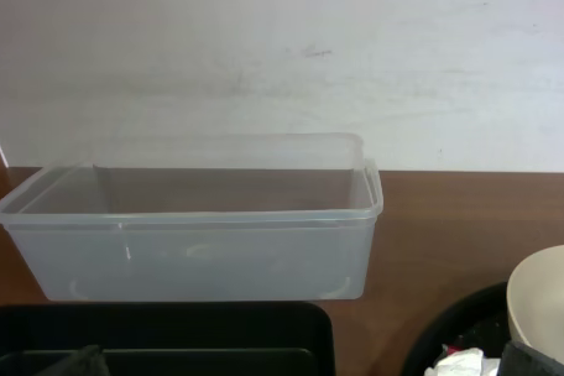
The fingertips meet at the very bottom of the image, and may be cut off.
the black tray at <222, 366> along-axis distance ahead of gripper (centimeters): 14.9
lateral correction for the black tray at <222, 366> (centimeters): 6.2 to the left
